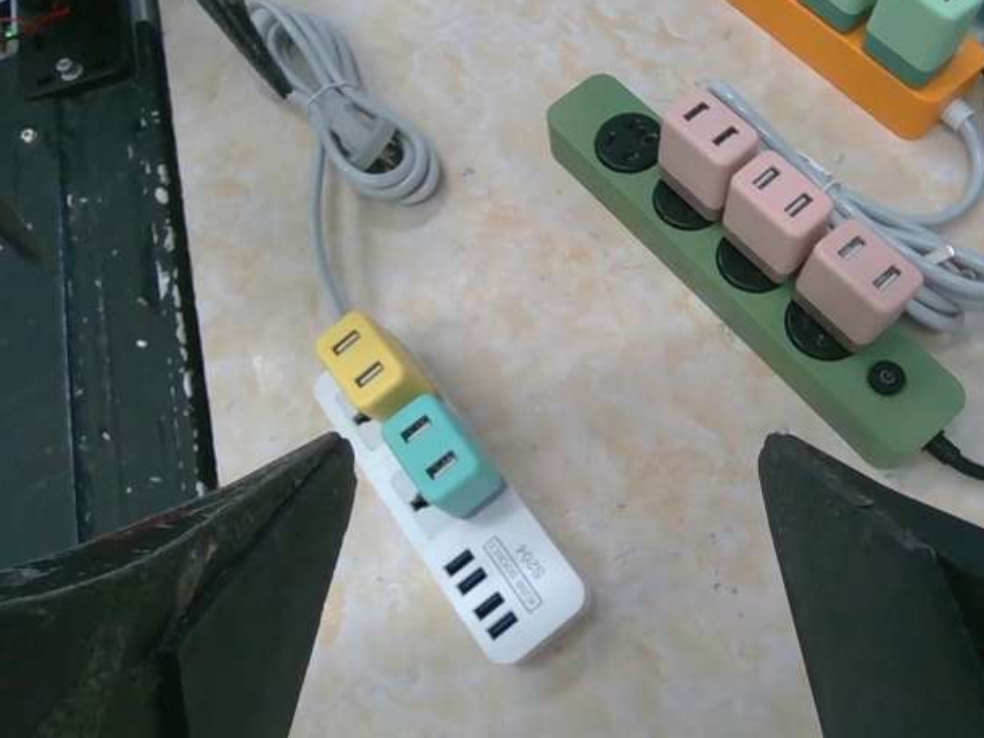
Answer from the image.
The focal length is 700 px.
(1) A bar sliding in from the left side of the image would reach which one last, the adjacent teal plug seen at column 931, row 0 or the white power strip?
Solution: the adjacent teal plug
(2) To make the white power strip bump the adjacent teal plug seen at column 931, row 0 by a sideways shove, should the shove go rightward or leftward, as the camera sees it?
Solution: rightward
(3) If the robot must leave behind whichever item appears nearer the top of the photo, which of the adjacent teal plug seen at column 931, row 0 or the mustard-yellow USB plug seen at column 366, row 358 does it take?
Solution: the mustard-yellow USB plug
